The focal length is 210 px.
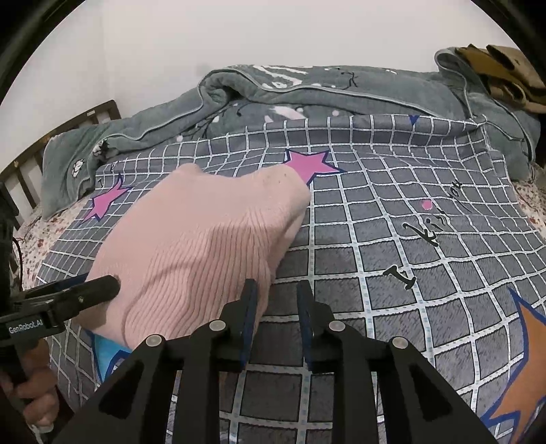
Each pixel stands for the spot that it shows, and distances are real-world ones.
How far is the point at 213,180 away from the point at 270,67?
0.480 meters

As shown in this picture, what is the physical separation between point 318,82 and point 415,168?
296mm

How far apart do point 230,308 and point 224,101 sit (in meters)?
0.496

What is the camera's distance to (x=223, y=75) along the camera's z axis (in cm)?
37.9

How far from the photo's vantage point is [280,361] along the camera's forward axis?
0.121 meters

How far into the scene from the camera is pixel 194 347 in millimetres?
64

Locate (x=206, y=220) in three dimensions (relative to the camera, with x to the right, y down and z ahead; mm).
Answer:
(-59, -11, 171)

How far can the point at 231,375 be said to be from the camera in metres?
0.117

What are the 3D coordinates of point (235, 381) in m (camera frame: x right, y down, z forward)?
(-0.028, 0.099, 0.114)

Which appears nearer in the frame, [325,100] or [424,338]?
[424,338]

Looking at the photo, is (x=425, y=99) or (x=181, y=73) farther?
(x=181, y=73)

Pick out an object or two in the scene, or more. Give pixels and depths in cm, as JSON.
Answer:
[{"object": "sheet", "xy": [410, 256], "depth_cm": 16.3}]

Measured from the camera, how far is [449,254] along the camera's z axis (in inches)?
5.97

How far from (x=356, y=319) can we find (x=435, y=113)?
1.477 ft

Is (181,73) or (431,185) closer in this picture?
(431,185)

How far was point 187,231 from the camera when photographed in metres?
0.159

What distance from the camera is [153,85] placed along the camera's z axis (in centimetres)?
71.0

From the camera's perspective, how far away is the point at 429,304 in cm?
12.2
